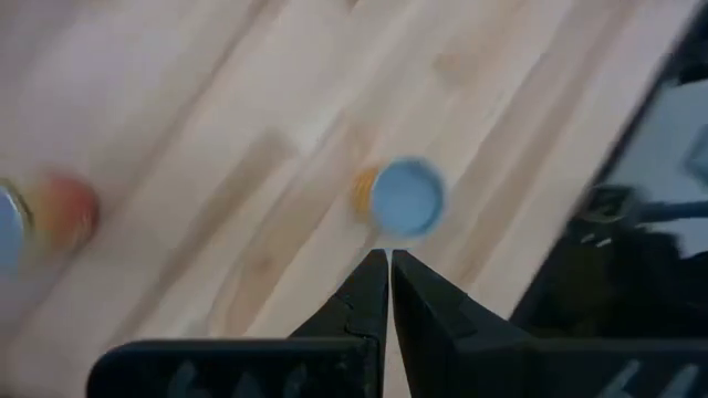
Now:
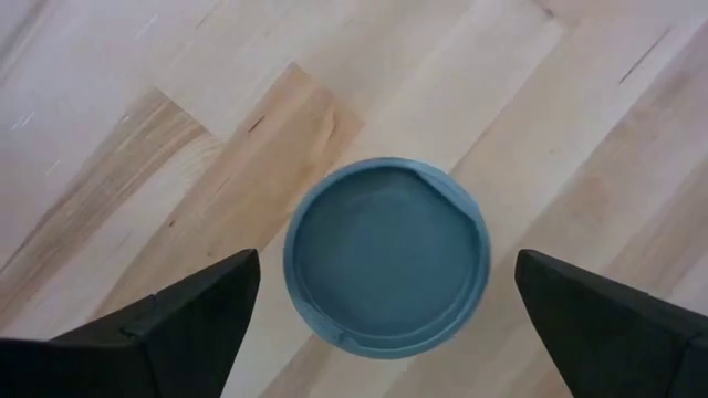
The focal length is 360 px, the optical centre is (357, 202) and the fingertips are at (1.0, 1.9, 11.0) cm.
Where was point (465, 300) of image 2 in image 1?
[435, 214]
